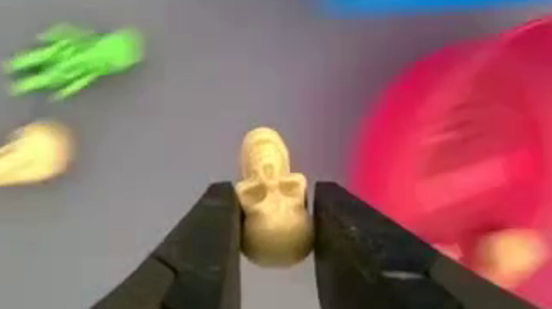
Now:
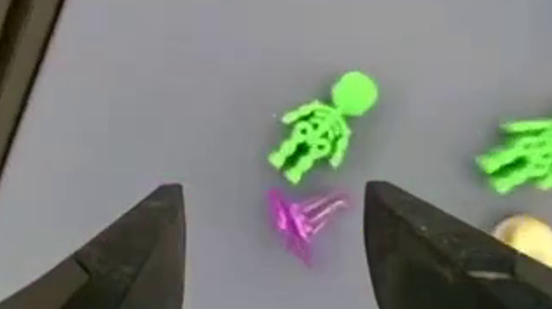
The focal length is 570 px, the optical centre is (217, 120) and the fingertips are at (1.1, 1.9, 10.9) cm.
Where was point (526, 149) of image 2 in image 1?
[48, 54]
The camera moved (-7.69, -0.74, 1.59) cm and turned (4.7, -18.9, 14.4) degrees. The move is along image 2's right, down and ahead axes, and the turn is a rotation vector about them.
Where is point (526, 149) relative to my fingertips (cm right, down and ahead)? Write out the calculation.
Same point in image 1: (48, 54)
Lens distortion: small
With the camera's turn undone = (48, 54) rotated by (-4.7, 18.9, -14.4) degrees = (235, 122)
Disparity in x = 235 - 526 = -291 px
Pixels from centre = 235 - 217 = 18 px
Depth = (focal length · move right - pixels from centre · move ahead) / disparity = (570 · (-7.69) - 18 · 1.59) / (-291) = (-4383.3 - 28.62) / (-291) = -4411.92 / (-291) = 15.2 cm
Right of the camera = (x - centre x) · depth / focal length = (526 - 217) · 15.2 / 570 = 8.2 cm
Down from the camera = (y - centre y) · depth / focal length = (149 - 120) · 15.2 / 570 = 0.8 cm
From the fingertips = (right, down, depth) - fingertips = (8.2, 0.8, 15.2) - (1.1, 1.9, 10.9) = (7.1, -1.1, 4.3) cm
Is that point where the fingertips would close? no
